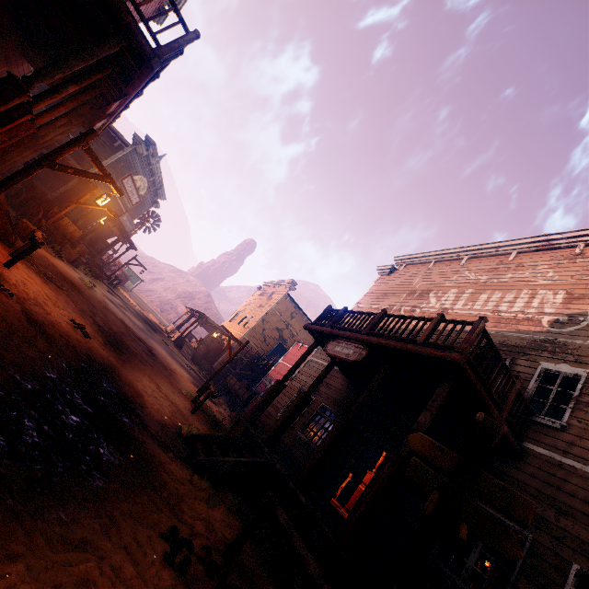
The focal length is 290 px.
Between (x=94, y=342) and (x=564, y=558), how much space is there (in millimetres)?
10332

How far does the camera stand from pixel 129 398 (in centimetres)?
602

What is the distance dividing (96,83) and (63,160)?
33.5ft

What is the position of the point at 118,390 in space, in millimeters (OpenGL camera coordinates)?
(-3497, -1908, -5844)

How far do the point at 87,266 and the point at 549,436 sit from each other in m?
22.3

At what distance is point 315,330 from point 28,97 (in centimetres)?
865

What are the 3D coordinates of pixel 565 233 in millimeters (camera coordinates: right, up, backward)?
(9570, 2161, -10398)

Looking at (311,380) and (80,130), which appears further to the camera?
(80,130)

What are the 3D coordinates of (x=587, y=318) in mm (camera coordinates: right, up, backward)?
(7896, -657, -7934)

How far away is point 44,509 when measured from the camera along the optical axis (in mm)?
2352

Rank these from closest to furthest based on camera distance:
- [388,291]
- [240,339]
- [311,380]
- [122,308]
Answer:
[311,380], [388,291], [122,308], [240,339]

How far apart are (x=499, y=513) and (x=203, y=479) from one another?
601 cm

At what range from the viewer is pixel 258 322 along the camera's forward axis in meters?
29.3

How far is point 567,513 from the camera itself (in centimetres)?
546

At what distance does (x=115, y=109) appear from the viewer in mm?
8141

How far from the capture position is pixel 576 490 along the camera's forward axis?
18.4 feet

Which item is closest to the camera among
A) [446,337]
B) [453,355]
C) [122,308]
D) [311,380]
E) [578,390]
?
[453,355]

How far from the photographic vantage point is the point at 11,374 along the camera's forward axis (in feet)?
11.4

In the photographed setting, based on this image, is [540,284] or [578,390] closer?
[578,390]

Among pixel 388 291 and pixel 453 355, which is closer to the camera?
pixel 453 355

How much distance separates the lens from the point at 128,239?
2497 cm

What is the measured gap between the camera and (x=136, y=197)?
24.9 meters

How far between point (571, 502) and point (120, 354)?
10.7 m
